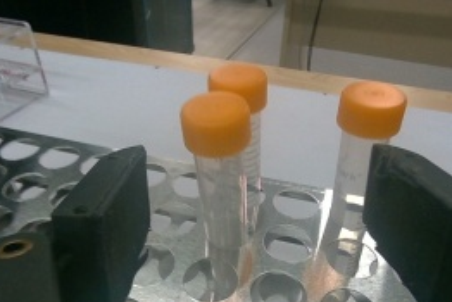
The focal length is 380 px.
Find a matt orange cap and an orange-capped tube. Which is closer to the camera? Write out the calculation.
Matt orange cap: pixel (237, 76), depth ≈ 12.9 cm
Orange-capped tube: pixel (214, 113), depth ≈ 10.7 cm
Depths: 10.7 < 12.9
Closer: orange-capped tube
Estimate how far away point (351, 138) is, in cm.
12.5
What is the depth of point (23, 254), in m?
0.064
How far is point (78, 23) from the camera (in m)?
1.391
